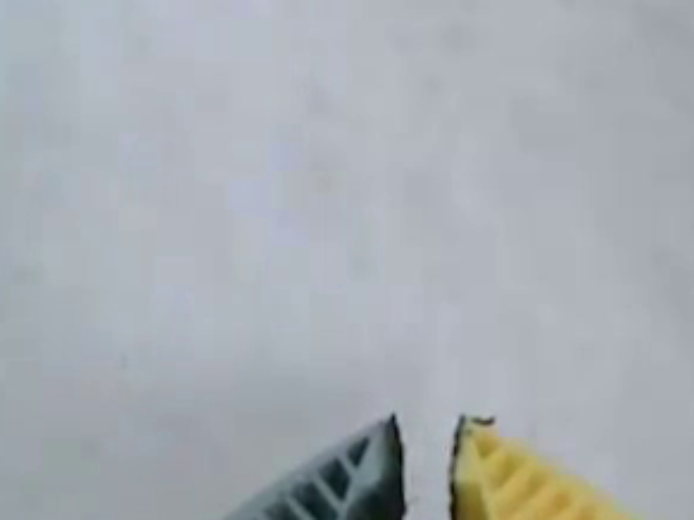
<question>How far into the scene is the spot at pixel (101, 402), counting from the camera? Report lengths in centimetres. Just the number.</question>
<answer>18.3</answer>
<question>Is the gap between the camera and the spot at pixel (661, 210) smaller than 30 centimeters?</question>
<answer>yes</answer>
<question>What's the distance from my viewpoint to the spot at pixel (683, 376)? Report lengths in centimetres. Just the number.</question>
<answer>16.3</answer>
